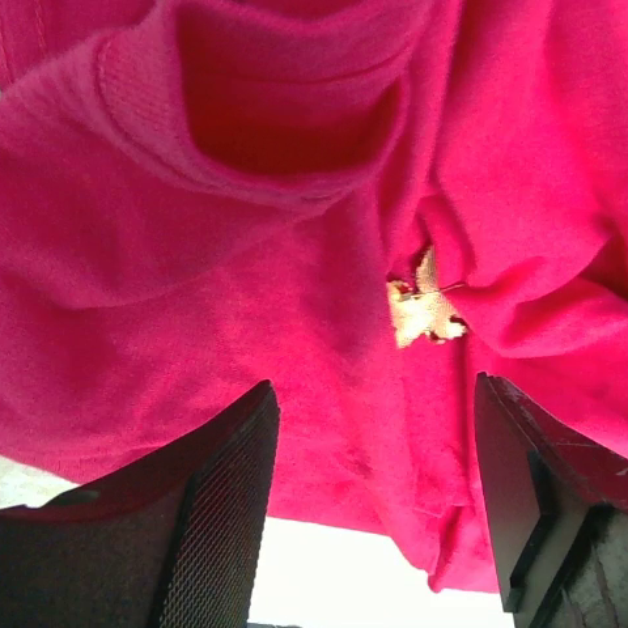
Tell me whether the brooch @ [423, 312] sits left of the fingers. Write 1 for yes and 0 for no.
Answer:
0
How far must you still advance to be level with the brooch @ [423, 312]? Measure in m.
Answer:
0.047
